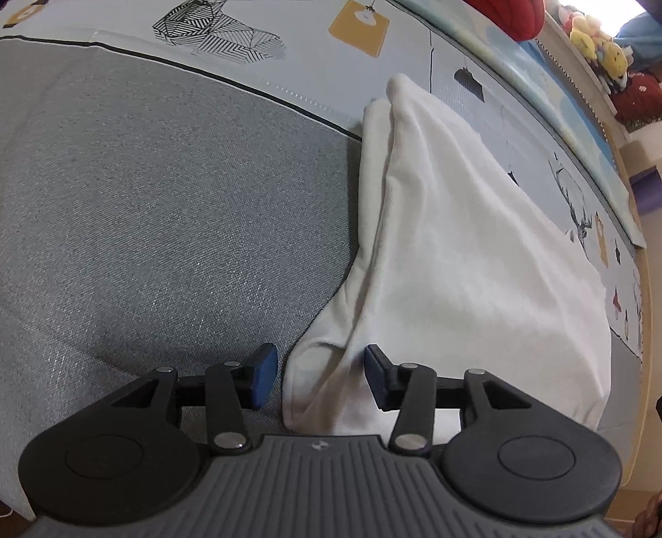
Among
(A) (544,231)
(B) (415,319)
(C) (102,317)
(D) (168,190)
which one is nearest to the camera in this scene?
(C) (102,317)

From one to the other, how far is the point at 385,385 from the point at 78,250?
0.17m

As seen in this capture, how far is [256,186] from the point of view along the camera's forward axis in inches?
6.99

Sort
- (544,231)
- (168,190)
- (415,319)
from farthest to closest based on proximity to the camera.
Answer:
(544,231) → (415,319) → (168,190)

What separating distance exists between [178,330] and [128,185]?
0.290 feet

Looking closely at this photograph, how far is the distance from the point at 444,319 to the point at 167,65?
0.27 m

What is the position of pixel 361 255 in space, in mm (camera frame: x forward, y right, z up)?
(181, 23, 12)

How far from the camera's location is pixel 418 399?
0.257 feet

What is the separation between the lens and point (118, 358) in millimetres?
129

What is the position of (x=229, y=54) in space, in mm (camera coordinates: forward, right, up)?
(189, -73, 177)

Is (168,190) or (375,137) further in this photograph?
(375,137)

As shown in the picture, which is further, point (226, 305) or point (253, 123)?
point (253, 123)

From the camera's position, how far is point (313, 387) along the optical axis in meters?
0.16

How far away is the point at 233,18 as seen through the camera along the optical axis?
0.20 m

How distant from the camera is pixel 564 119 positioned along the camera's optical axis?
49.4 cm

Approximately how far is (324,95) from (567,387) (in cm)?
36.9

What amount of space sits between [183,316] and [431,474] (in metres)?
0.14

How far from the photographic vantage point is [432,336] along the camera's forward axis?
181 mm

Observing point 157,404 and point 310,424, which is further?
point 310,424

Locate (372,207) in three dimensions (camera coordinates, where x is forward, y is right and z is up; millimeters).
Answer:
(181, 30, 41)

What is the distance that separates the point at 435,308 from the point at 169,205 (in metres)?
0.17

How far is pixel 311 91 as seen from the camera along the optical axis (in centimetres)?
21.0

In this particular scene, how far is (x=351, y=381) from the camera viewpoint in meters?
0.15
